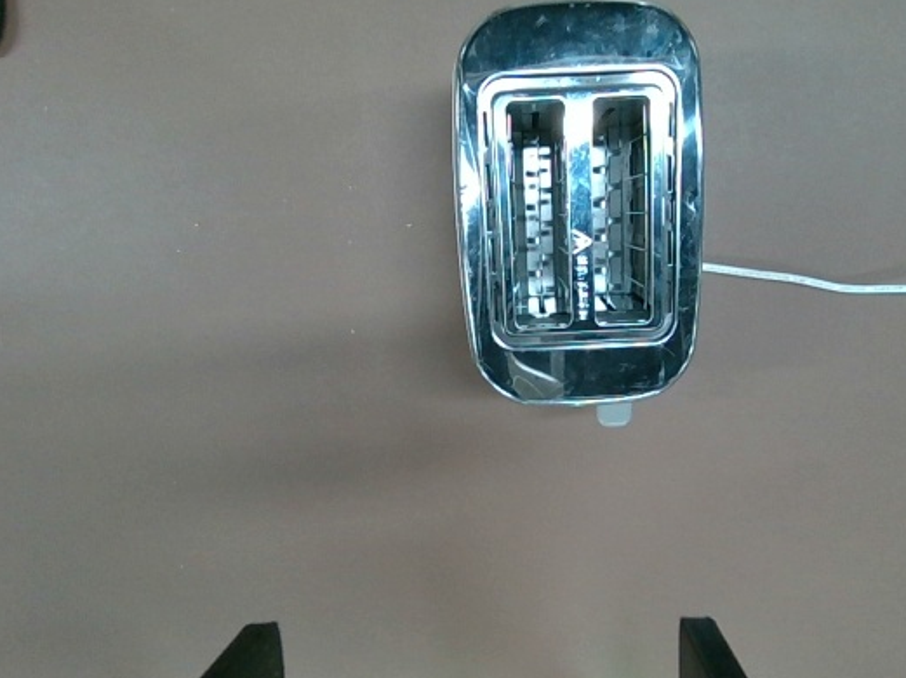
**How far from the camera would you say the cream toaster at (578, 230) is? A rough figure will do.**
0.42 m

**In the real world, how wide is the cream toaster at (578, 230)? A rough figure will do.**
0.15 m

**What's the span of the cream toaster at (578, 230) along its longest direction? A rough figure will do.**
0.24 m

